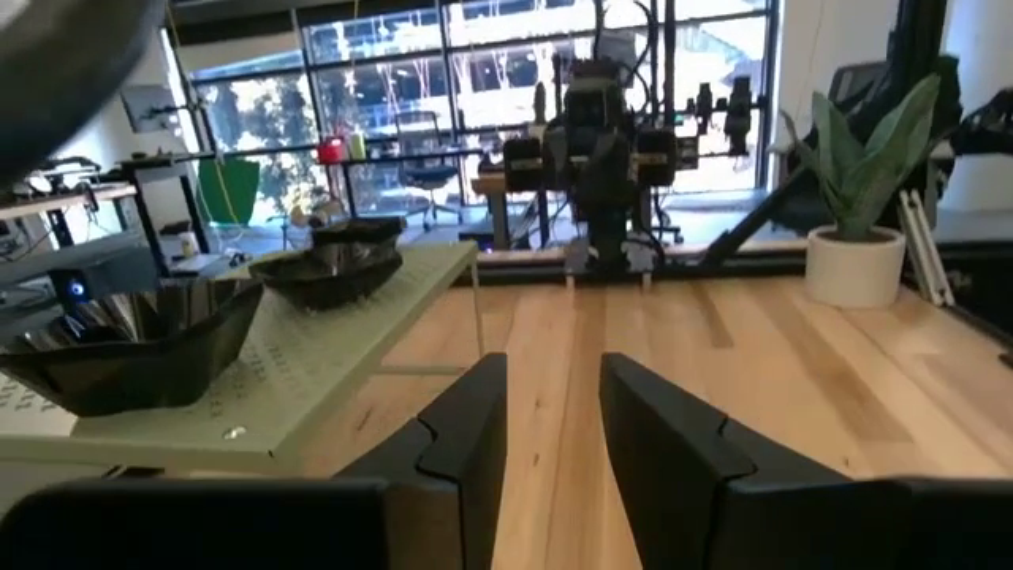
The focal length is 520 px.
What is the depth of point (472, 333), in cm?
62.1
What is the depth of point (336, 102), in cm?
442.3
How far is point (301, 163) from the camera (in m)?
4.610
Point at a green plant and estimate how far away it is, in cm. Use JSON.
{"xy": [863, 171], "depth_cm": 54.1}
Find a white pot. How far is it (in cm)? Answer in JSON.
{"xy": [852, 269], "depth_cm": 57.1}
